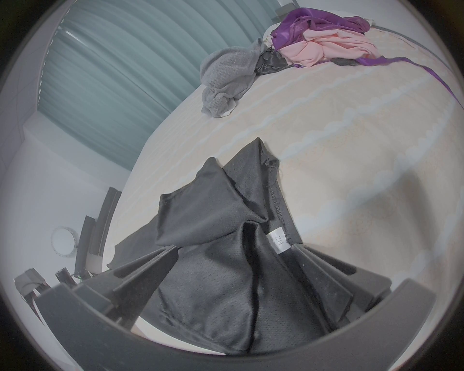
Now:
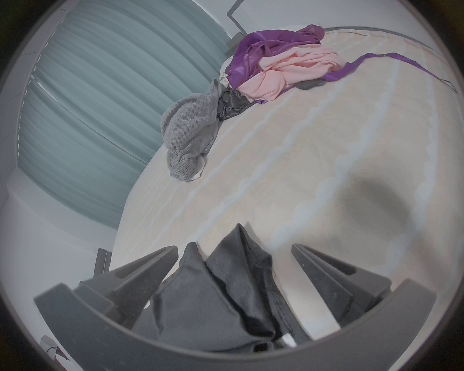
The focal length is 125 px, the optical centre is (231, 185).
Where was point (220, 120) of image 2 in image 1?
[256, 74]
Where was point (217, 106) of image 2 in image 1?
[257, 62]
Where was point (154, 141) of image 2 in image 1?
[183, 92]
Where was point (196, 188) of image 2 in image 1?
[225, 121]
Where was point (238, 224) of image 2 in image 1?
[258, 138]
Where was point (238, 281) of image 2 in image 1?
[247, 178]
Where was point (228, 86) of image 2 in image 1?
[271, 47]
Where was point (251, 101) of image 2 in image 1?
[289, 64]
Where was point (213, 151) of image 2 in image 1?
[246, 96]
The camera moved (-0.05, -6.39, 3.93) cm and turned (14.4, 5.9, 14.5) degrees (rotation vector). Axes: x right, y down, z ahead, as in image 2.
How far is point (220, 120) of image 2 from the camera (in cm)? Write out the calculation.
Match in image 1: (256, 74)
Lens distortion: too large to triangulate
Depth ≈ 32.6 cm
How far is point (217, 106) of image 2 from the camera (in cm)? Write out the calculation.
Match in image 1: (257, 62)
Lens distortion: too large to triangulate
Depth ≈ 29.6 cm
